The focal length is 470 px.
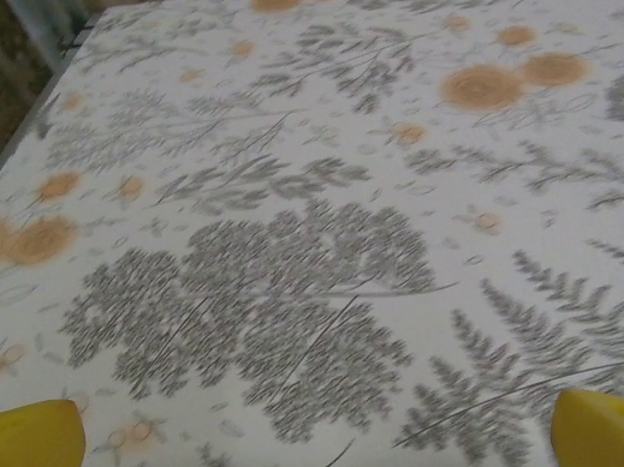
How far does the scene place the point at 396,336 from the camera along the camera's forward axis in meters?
0.17

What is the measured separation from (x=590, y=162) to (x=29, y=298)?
0.26 meters

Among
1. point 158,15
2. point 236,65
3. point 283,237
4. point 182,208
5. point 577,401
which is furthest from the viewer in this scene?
point 158,15

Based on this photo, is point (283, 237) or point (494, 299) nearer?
point (494, 299)

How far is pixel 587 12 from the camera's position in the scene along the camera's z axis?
0.29 m

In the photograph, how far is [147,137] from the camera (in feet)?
0.89

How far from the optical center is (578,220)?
0.636 feet

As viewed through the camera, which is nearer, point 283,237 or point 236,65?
point 283,237

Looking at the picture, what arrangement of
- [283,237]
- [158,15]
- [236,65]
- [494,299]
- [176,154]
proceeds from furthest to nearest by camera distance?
[158,15]
[236,65]
[176,154]
[283,237]
[494,299]

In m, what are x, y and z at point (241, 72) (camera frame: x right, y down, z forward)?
(-0.045, -0.103, 0.300)

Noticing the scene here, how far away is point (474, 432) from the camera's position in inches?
5.85

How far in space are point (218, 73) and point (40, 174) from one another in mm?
124

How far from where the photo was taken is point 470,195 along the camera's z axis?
211 millimetres

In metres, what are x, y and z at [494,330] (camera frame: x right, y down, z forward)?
(0.066, 0.035, 0.169)

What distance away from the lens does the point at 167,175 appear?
24.8 centimetres

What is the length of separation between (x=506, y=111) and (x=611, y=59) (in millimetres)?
71

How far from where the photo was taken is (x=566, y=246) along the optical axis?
187mm

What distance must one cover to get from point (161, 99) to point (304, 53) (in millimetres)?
95

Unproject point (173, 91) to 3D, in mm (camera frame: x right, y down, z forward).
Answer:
(-88, -90, 298)

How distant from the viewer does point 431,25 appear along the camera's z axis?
0.30 m

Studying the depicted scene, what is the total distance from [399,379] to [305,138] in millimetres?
139

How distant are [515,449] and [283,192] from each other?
14.4 centimetres

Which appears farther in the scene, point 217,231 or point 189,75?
point 189,75
